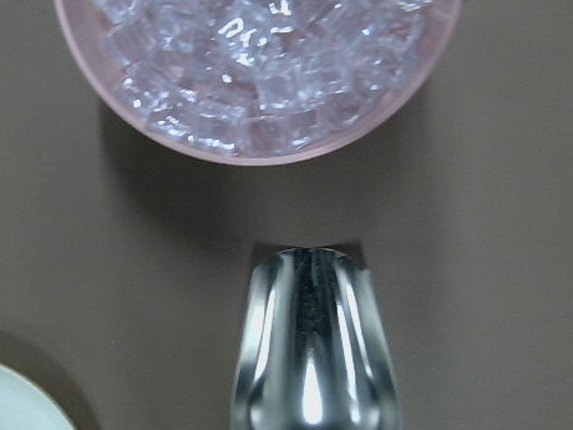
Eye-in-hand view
**Question:** Give the pixel coordinates of a steel scoop.
**Answer:** <314, 377>

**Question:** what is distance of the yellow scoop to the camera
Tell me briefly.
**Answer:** I don't see a yellow scoop.

**Question:** Camera-to-point <290, 38> range? Tell me briefly.
**Answer:** 30.8 cm or so.

